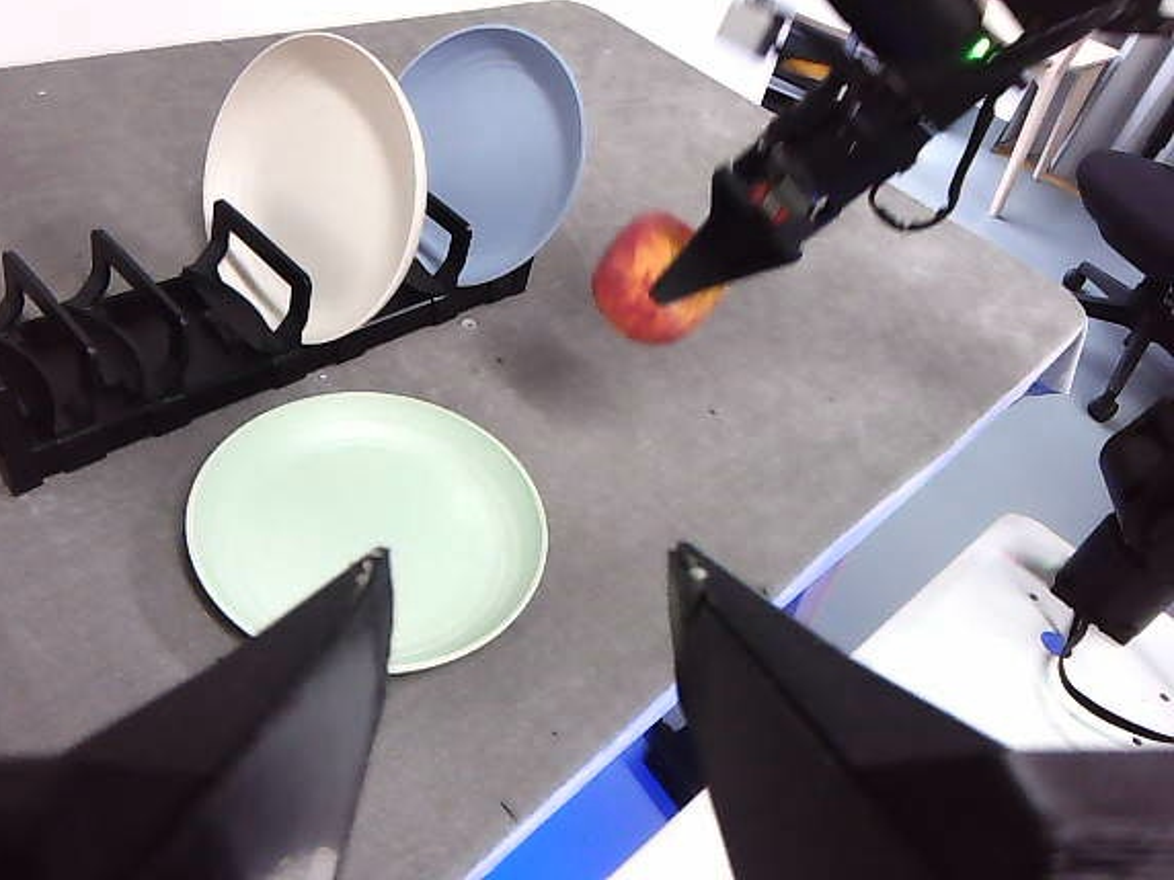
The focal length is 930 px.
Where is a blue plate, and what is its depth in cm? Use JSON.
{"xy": [497, 140], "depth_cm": 72.0}
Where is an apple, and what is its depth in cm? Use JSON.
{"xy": [647, 275], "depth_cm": 55.6}
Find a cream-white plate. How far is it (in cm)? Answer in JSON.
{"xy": [312, 173], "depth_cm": 64.6}
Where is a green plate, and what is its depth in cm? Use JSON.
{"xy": [366, 528], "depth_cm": 54.6}
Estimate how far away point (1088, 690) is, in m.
0.577
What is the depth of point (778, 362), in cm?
77.0
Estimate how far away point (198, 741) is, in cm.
8.1
